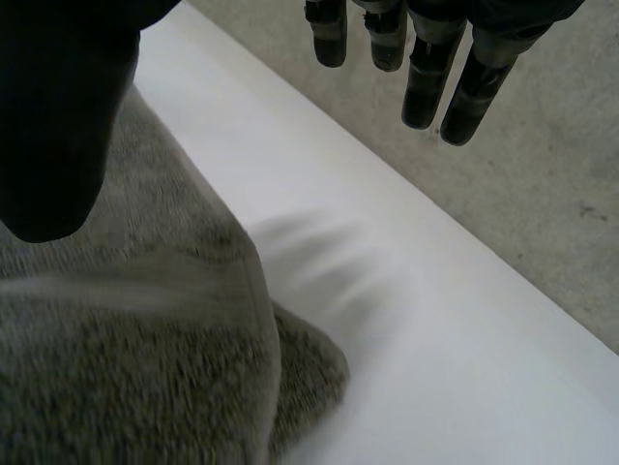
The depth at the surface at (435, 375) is 24 cm.
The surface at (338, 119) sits 60 cm from the camera.
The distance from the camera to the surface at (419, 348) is 25 cm.
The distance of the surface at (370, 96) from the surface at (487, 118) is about 17 cm.
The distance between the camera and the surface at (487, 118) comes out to 48 cm.
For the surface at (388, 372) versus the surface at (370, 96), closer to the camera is the surface at (388, 372).
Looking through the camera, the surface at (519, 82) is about 46 cm away.
